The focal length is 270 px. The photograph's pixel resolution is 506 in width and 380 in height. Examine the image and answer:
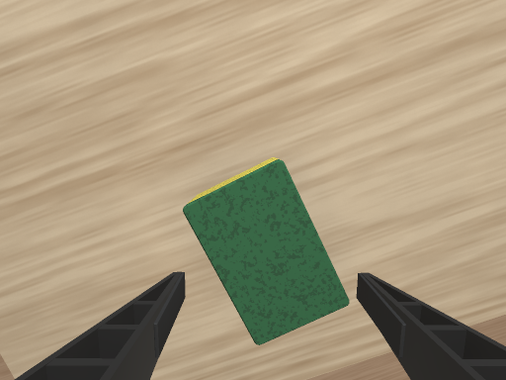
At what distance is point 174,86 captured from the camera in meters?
0.175

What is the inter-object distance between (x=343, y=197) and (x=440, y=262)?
86 millimetres

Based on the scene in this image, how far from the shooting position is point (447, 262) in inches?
7.67

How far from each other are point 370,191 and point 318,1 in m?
0.125

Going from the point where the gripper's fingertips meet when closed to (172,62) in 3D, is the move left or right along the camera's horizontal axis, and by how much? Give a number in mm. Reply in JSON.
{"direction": "left", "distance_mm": 59}

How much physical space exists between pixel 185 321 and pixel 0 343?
13.8 cm

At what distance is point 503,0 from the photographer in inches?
6.64

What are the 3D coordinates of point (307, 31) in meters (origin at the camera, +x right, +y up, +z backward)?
(0.034, 0.099, -0.170)

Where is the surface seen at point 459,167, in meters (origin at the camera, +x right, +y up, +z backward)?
(0.140, 0.015, -0.184)

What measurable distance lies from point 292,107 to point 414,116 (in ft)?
0.265

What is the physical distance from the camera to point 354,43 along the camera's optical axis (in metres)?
0.172

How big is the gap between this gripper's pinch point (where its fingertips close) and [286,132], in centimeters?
9.9

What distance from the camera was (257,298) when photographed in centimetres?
15.5

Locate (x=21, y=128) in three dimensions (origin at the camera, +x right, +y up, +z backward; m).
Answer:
(-0.151, 0.040, -0.178)

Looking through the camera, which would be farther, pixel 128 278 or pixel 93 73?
pixel 128 278

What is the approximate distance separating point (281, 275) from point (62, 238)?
0.153 m

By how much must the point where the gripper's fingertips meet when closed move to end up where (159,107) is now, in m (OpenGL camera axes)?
(-0.069, 0.096, -0.053)

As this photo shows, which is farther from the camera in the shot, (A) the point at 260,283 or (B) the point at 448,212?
(B) the point at 448,212

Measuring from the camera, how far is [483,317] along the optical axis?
202 millimetres

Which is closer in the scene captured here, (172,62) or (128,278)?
(172,62)

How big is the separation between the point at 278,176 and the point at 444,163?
0.402ft

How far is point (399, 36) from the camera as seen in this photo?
0.562 ft

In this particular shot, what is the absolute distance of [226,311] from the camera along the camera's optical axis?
199 mm

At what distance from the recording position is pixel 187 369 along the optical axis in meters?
0.206

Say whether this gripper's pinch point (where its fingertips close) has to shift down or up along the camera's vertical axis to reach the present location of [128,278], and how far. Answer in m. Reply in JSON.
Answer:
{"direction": "down", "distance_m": 0.020}
